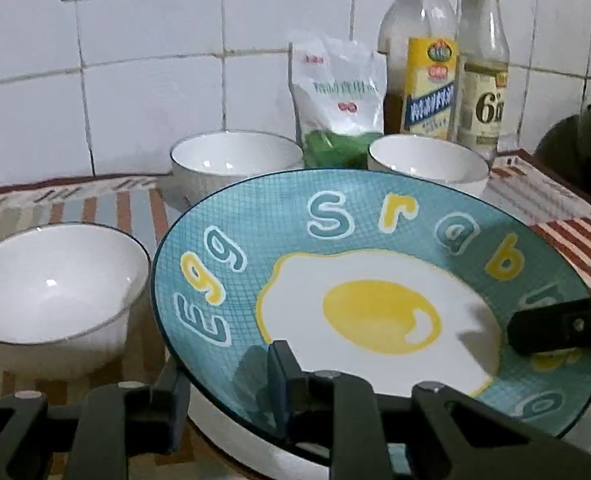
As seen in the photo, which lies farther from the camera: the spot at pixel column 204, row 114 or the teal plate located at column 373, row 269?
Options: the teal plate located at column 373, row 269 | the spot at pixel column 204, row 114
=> the spot at pixel column 204, row 114
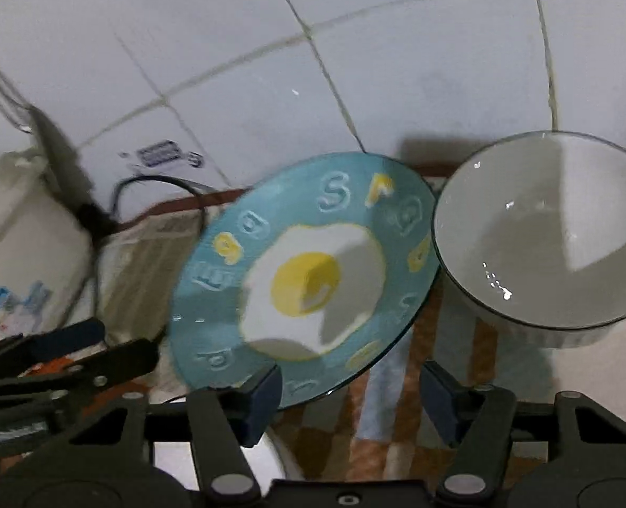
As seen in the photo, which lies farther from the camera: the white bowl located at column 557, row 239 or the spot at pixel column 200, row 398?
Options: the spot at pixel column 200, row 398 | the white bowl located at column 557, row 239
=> the white bowl located at column 557, row 239
